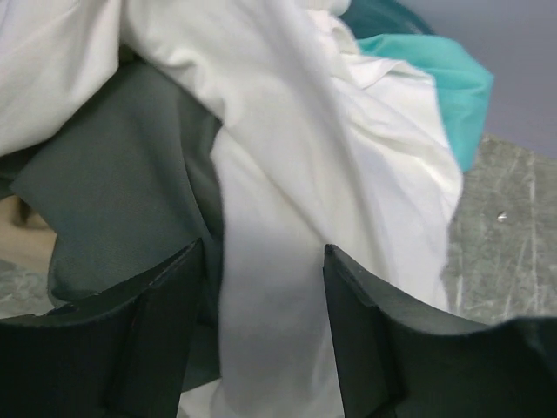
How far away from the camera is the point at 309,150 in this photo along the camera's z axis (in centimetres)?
15.9

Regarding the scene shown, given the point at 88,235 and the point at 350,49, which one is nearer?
the point at 88,235

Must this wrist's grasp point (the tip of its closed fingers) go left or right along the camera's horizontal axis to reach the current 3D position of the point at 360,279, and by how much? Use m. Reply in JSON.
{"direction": "right", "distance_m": 0.030}

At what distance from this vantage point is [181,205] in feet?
0.513

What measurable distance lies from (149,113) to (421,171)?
17.6 centimetres

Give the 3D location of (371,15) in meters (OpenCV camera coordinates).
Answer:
(0.076, -0.158, 0.272)

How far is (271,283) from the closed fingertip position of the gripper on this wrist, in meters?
0.014

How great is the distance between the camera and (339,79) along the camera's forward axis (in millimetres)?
238

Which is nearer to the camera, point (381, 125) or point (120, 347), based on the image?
point (120, 347)

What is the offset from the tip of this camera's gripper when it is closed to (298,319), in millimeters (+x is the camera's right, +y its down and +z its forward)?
(15, 30, 2)

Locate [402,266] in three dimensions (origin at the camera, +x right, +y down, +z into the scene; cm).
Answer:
(6.8, 3.0, 18.5)

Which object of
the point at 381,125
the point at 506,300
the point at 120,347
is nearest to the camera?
the point at 120,347

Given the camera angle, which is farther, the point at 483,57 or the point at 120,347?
the point at 483,57

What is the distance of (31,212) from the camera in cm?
18.2

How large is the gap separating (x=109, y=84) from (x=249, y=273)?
4.70 inches

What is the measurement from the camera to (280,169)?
155mm

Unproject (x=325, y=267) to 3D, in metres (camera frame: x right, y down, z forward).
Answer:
(0.021, 0.024, 0.147)

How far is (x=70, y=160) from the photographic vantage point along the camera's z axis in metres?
0.163

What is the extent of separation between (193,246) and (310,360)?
0.072 m

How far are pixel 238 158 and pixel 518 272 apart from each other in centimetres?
35.8

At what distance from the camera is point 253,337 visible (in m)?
0.149

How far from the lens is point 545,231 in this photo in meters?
0.381

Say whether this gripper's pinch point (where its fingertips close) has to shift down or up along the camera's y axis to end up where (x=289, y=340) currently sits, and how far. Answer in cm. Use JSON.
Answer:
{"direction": "down", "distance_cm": 4.0}

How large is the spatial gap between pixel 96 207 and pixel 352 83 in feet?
0.613

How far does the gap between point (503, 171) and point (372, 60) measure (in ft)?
0.760

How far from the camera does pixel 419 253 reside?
0.194 meters

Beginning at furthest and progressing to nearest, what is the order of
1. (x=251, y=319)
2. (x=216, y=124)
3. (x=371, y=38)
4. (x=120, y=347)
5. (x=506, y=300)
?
(x=506, y=300)
(x=371, y=38)
(x=216, y=124)
(x=251, y=319)
(x=120, y=347)
